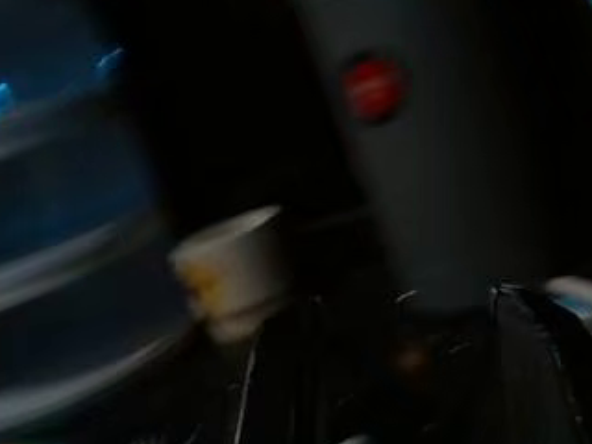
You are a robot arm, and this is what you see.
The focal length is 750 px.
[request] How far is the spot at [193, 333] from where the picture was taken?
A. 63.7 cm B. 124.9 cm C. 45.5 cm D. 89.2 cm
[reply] A. 63.7 cm
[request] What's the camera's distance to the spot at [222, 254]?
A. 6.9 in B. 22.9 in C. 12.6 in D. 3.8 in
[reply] B. 22.9 in
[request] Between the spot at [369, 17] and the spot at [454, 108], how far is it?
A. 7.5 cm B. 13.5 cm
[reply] A. 7.5 cm
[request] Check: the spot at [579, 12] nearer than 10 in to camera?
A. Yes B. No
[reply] B. No
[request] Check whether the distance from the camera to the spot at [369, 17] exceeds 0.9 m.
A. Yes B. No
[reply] B. No
